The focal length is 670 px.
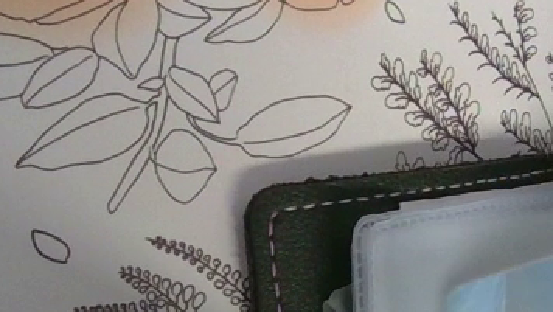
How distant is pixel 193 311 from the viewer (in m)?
0.091

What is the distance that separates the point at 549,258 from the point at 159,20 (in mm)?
72

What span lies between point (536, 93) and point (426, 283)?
5.0cm

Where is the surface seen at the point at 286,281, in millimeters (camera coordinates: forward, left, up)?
(95, -1, -18)

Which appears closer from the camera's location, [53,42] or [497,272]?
[53,42]

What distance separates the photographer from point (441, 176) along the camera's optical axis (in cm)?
10.9

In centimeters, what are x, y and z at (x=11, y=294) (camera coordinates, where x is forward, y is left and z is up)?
(8.0, 3.2, -1.7)

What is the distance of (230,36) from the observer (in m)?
0.097

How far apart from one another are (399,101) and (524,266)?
1.32 inches

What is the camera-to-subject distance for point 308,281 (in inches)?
3.81

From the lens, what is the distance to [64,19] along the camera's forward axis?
0.085 m

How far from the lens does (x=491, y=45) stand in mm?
123

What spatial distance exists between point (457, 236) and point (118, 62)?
2.21 inches

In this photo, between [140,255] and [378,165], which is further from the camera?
[378,165]

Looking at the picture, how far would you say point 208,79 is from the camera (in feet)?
0.311

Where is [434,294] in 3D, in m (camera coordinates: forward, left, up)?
(0.101, -0.024, -0.021)

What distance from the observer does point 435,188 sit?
108mm

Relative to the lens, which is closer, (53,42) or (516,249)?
(53,42)

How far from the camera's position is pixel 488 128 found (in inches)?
4.81

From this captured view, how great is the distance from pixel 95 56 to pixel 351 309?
5.1cm

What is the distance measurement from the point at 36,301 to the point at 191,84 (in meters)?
0.035
